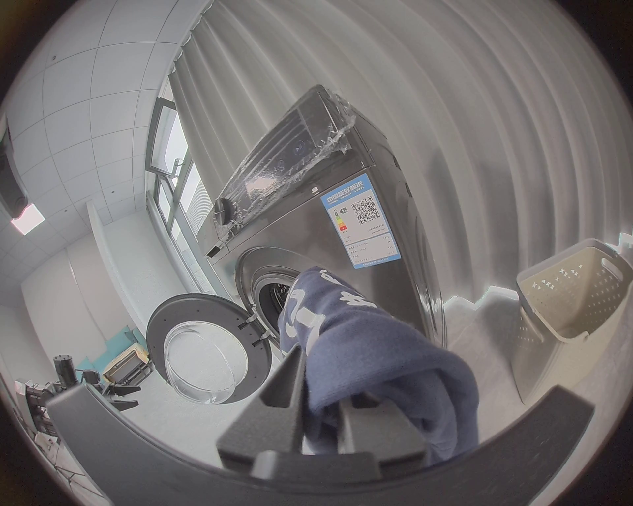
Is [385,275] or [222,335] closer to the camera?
[385,275]

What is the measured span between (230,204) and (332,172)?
0.229m

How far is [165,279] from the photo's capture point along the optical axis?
2.859 meters

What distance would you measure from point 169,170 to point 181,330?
111.03 inches

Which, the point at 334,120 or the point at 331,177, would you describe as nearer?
the point at 334,120

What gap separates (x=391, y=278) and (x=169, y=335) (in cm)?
65.7

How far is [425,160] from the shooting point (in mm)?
547

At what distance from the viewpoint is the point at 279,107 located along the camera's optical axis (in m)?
0.685

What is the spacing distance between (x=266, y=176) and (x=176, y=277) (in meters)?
4.177

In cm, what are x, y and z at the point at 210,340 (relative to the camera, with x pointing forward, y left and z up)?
(42.8, 32.1, -26.4)

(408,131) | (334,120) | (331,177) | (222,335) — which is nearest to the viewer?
(334,120)

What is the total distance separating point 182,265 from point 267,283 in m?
3.813

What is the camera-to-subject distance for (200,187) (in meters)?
1.781

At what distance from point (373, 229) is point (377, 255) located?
1.33 inches

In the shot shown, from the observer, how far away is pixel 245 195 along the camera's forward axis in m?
0.279

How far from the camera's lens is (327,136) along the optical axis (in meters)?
0.163

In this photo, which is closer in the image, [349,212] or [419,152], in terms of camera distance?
[349,212]

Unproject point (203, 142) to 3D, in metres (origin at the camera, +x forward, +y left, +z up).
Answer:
(1.003, 0.854, 0.837)

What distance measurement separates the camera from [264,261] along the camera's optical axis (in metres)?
0.360

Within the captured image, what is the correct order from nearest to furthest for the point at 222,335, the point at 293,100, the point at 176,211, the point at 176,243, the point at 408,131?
the point at 222,335 → the point at 408,131 → the point at 293,100 → the point at 176,211 → the point at 176,243

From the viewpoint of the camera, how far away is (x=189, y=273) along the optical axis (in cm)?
309.7

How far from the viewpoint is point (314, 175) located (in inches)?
7.89

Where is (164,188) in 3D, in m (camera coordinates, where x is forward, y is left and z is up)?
(2.158, 2.563, 1.071)
